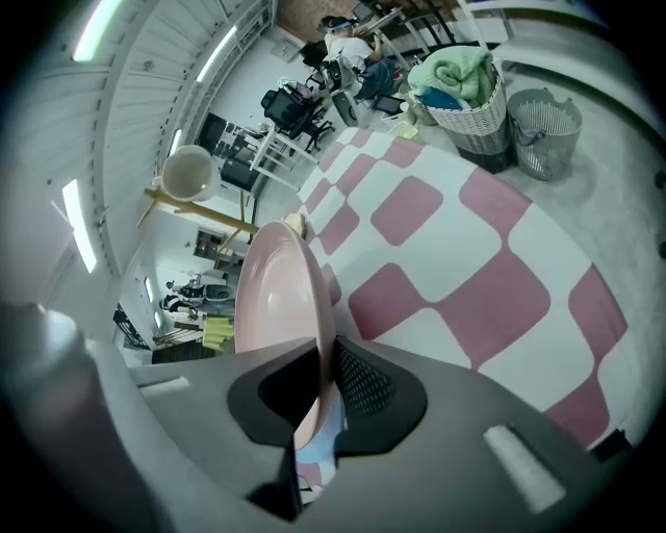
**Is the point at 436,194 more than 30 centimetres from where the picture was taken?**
no

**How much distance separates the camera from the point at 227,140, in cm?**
346.2 centimetres

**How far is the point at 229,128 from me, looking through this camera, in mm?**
3269 millimetres

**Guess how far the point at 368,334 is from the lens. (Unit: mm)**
171 millimetres

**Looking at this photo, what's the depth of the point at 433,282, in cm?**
13.5 centimetres

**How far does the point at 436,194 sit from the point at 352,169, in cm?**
17.8 centimetres

